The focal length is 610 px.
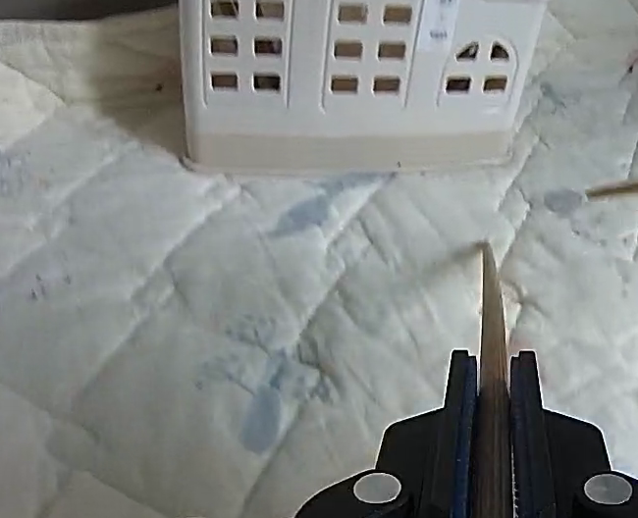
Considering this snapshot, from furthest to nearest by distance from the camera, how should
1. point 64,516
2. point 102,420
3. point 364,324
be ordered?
point 364,324 > point 102,420 > point 64,516

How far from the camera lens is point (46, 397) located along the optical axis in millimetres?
216

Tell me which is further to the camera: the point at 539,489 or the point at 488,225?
the point at 488,225

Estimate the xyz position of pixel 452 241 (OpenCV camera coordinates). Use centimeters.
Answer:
(6.4, -0.8, 28.7)

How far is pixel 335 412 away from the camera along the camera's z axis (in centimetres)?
21.6

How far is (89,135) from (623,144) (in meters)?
0.345

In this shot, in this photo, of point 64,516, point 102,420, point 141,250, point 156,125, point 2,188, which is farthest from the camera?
point 156,125

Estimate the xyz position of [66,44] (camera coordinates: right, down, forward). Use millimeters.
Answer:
(-162, -122, 332)

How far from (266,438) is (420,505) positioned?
133mm

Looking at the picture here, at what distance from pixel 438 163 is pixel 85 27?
22.7 centimetres

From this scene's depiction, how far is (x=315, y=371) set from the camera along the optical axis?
0.230 m

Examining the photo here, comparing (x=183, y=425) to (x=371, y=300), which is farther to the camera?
(x=371, y=300)

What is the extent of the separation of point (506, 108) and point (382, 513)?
0.939ft

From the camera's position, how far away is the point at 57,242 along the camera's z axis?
0.915 feet

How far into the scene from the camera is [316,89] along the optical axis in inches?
11.69

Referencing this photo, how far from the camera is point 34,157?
0.330 meters

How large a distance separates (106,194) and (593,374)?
25.2 centimetres

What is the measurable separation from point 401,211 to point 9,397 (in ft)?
0.676

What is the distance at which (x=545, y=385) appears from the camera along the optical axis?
222mm

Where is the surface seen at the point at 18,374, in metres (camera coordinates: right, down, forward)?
(-0.126, 0.047, 0.223)

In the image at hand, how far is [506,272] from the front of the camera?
27.1cm

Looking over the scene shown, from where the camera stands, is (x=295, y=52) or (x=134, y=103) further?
(x=134, y=103)

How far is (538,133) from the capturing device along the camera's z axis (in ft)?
1.209
